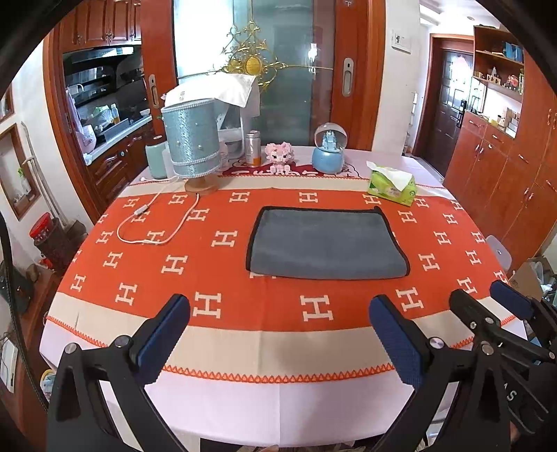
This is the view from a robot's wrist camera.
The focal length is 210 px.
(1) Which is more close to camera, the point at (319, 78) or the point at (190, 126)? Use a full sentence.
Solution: Looking at the point at (319, 78) and the point at (190, 126), what sits nearer the lens is the point at (190, 126).
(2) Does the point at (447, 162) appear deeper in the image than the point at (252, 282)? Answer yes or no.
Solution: yes
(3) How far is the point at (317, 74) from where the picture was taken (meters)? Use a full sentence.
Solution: In camera coordinates, the point at (317, 74) has a depth of 0.629 m.
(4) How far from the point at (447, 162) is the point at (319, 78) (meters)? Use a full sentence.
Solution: The segment joining the point at (319, 78) and the point at (447, 162) has a length of 2.728 m.
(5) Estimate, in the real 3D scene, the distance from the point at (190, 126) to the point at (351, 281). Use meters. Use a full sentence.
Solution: Taking depth into account, the point at (190, 126) and the point at (351, 281) are 0.459 m apart.
